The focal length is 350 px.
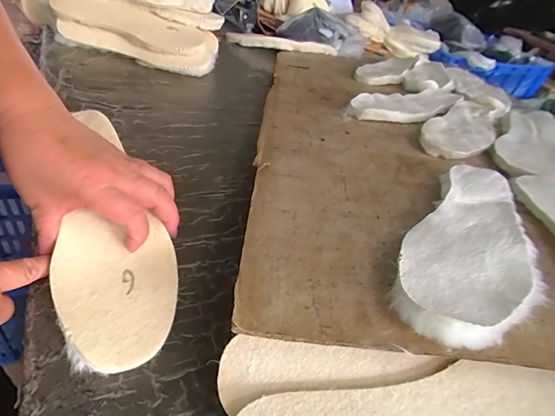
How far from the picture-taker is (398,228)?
0.338 m

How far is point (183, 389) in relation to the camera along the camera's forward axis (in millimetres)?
258

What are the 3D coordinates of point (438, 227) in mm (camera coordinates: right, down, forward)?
(146, 17, 317)

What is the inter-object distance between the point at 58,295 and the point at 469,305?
0.303 metres

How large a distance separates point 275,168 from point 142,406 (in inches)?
10.47

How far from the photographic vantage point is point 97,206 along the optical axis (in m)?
0.272

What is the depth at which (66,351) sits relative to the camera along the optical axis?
9.95 inches

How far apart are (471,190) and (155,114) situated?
448 mm

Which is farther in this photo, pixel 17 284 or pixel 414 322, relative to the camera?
pixel 17 284

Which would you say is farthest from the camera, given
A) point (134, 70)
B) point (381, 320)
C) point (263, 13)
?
point (263, 13)

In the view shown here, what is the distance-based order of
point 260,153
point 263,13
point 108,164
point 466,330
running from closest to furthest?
point 466,330, point 108,164, point 260,153, point 263,13

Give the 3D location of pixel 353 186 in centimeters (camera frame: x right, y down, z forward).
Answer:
(8.6, -2.5, 39.6)

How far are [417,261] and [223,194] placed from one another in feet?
0.824

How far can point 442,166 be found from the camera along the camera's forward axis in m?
0.467

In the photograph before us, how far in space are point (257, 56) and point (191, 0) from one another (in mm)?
221

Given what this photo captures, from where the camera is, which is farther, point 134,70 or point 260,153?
point 134,70

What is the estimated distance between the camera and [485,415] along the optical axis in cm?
22.7

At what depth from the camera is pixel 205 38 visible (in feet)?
2.265

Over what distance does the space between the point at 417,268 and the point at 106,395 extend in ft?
0.793

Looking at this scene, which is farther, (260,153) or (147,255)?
(260,153)

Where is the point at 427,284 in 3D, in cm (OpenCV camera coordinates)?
(10.9, 5.6, 25.5)

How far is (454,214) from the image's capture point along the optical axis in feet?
1.095

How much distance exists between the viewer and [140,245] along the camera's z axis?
309 mm
